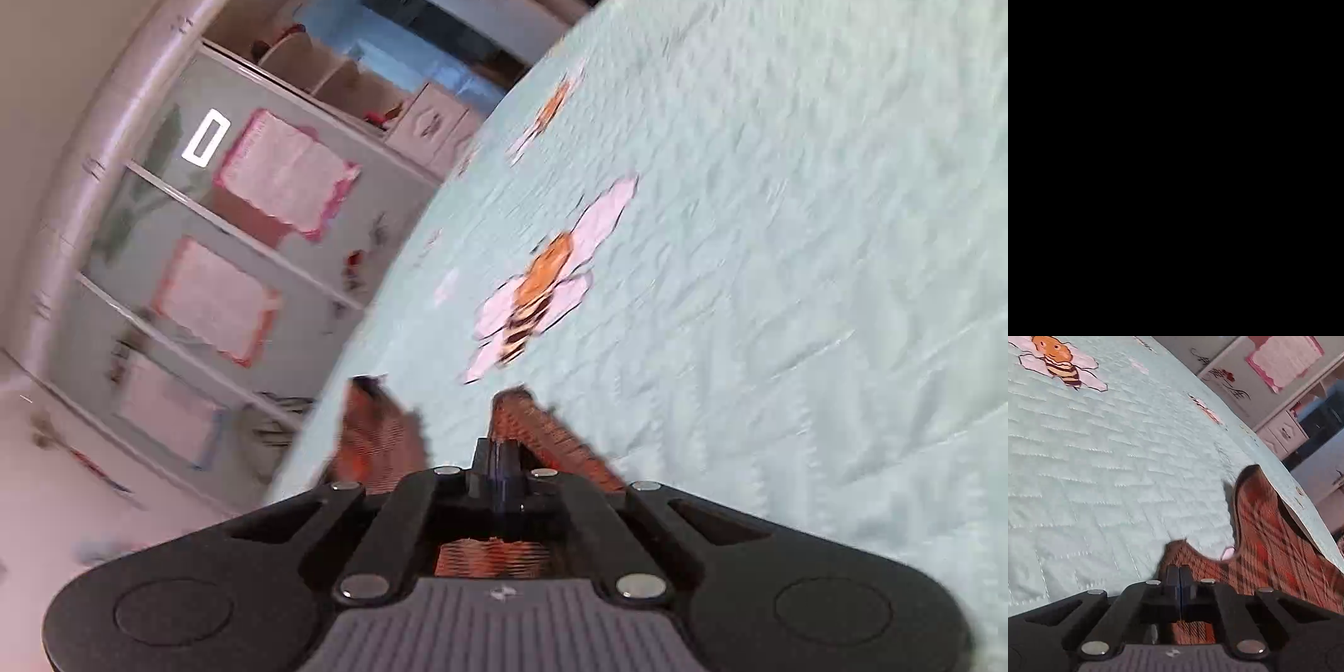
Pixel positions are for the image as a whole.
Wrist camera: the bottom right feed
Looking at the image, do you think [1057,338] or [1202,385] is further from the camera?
[1202,385]

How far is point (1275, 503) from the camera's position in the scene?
412 millimetres

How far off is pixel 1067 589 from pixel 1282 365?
230.5cm

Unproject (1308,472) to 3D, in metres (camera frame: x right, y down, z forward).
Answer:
(1.638, -0.392, 2.970)

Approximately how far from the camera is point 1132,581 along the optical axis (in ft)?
0.415

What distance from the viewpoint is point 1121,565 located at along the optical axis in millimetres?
128

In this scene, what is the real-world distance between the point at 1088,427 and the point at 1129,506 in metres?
0.072

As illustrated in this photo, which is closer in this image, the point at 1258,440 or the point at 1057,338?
the point at 1057,338

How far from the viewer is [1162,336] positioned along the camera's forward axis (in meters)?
1.756

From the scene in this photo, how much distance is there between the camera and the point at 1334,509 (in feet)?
8.303

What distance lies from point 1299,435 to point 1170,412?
2207mm

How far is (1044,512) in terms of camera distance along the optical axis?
0.364 ft

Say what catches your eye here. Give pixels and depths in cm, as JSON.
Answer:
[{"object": "bed", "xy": [1017, 479], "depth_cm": 10.9}, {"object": "plaid garment", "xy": [1266, 550], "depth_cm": 28.8}, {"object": "tall wardrobe", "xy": [1266, 354], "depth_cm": 180.3}]

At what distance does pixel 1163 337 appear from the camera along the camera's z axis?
1.760 m

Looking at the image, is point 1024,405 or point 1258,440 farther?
point 1258,440

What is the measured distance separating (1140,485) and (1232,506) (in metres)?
0.153

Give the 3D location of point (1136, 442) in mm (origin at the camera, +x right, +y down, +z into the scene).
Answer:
(-35, -54, 228)

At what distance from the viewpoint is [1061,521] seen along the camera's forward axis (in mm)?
116
